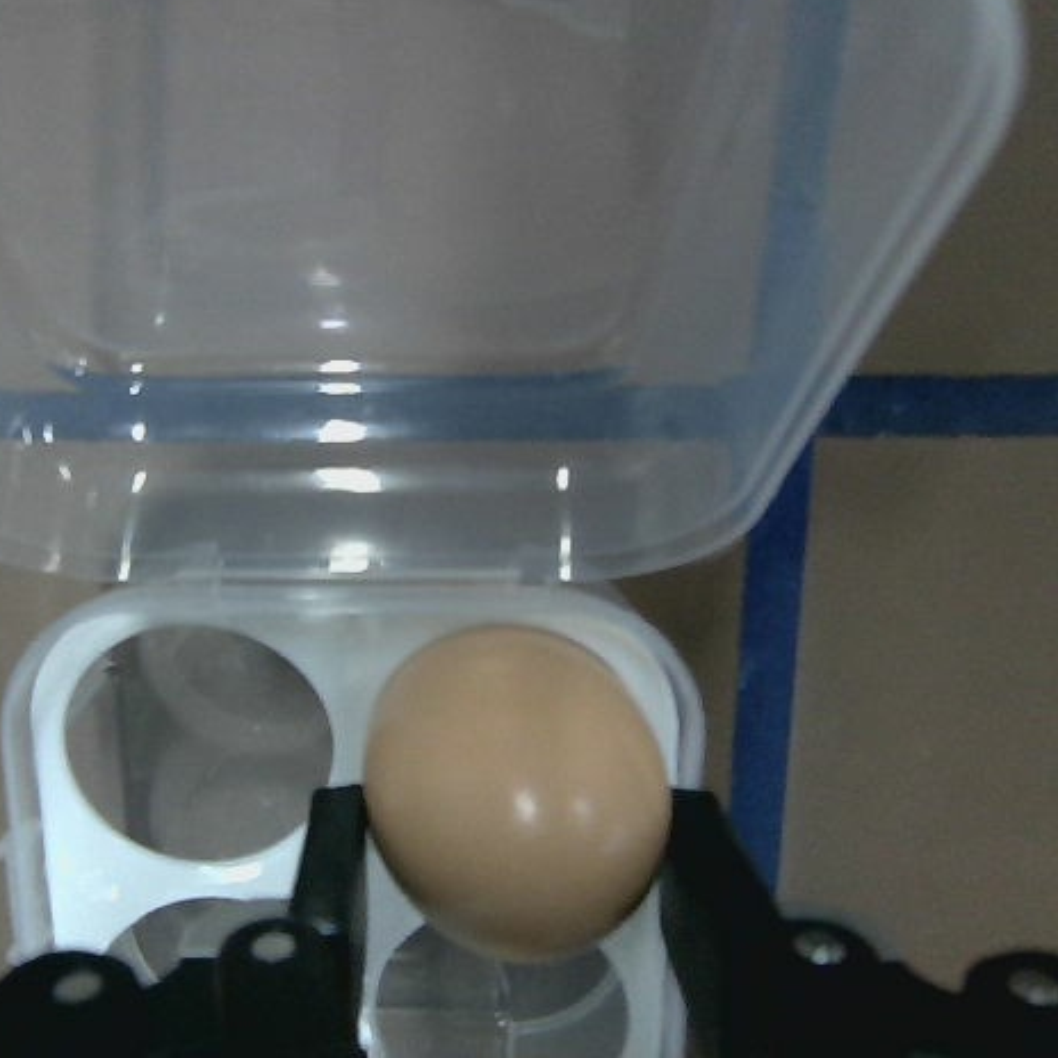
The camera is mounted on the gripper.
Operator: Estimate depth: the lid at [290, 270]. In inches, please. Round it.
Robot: roughly 7 in
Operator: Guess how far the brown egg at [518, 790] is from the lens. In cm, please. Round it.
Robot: roughly 13 cm
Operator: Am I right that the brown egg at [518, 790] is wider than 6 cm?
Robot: no
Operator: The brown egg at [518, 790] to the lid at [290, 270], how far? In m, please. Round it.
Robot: roughly 0.09 m
